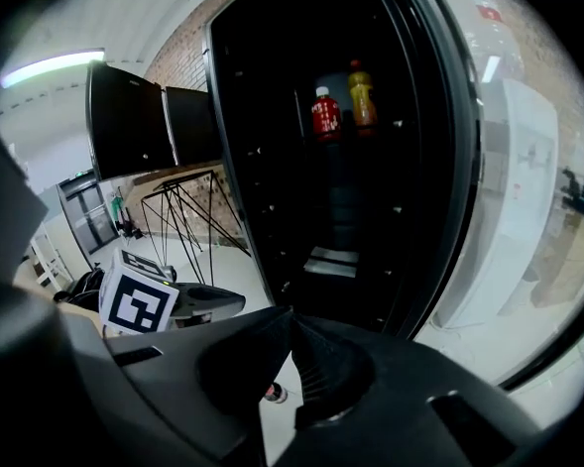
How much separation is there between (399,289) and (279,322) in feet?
0.810

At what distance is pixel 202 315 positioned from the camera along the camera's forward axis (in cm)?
16.4

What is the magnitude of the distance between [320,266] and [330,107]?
19.37 inches

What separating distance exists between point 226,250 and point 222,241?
14.4cm

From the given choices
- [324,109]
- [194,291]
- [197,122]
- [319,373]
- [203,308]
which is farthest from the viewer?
[197,122]

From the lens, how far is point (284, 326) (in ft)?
0.299

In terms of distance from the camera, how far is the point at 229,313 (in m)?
0.198

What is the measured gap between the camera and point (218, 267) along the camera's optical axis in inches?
45.35

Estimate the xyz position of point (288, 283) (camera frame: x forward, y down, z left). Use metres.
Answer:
(0.496, 0.170, 0.014)

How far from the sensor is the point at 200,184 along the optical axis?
125.4 centimetres

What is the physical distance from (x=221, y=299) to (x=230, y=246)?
4.339 feet

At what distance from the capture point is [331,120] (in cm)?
30.2

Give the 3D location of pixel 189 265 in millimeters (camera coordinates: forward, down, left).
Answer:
(1267, 297, 979)

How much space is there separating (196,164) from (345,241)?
0.699 metres

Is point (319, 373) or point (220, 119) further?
point (220, 119)

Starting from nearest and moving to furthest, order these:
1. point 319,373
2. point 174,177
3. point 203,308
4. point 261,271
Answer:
point 319,373 → point 203,308 → point 261,271 → point 174,177

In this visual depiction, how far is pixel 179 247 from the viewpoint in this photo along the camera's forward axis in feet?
5.640

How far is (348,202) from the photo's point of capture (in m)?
0.495

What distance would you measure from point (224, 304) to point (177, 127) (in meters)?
0.890

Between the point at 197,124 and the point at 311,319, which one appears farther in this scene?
the point at 197,124

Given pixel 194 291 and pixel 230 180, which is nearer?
pixel 194 291

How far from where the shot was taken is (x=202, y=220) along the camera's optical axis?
4.892 feet

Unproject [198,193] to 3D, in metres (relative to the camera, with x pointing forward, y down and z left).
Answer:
(1.325, -0.392, 0.915)
